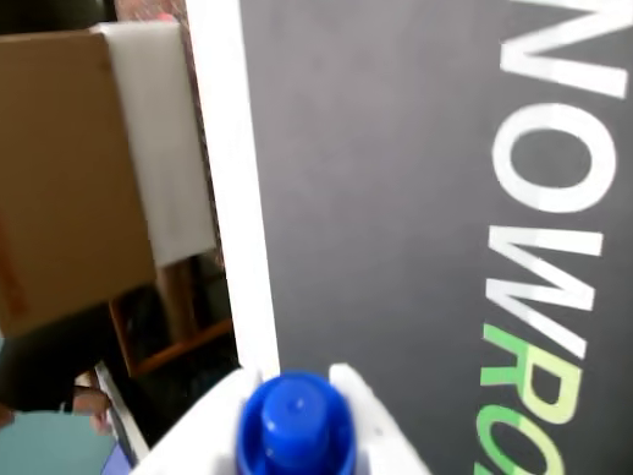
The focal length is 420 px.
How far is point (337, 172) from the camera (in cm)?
23.9
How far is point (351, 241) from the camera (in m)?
0.246
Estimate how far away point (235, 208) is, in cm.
35.8
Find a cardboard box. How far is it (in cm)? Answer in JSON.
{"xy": [26, 116], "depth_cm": 55.7}
